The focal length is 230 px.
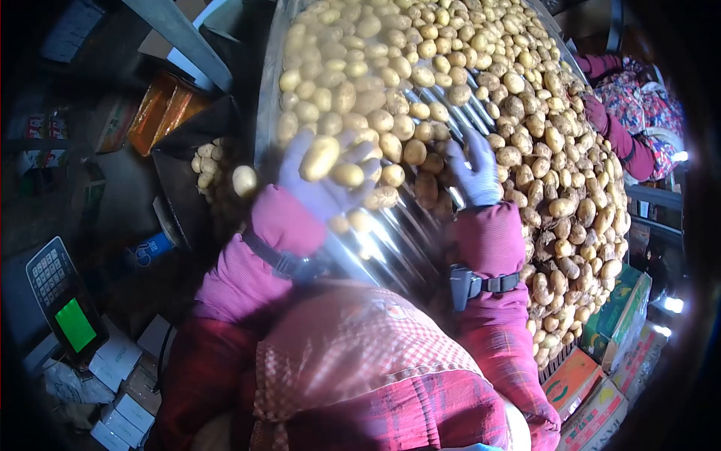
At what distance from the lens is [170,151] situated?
475mm

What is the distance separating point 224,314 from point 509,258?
36.4cm

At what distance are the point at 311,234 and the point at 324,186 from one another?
0.202 ft

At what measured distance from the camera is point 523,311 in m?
0.245

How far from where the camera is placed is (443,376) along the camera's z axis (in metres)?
0.118

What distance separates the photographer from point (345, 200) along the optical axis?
0.299m

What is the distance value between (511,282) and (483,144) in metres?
0.201

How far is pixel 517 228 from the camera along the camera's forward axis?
0.243m

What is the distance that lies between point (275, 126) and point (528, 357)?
0.484 m

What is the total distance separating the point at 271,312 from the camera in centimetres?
26.3

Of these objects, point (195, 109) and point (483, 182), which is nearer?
point (483, 182)

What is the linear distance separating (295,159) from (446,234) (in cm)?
31.4

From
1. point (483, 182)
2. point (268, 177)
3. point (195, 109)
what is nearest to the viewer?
point (483, 182)

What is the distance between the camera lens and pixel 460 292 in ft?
0.934

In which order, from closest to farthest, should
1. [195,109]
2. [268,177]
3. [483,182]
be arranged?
[483,182] < [268,177] < [195,109]

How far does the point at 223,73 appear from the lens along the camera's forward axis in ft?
1.448

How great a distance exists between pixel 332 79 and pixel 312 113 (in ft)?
0.219

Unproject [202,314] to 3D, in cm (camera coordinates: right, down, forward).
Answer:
(-17.5, 11.0, 22.4)

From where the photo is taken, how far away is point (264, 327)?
10.22 inches

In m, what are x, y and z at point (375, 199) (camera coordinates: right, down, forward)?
(0.045, -0.038, 0.366)

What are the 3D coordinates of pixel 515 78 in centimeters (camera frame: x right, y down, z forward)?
(35.4, -30.5, 31.8)

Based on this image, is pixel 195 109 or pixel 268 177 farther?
pixel 195 109
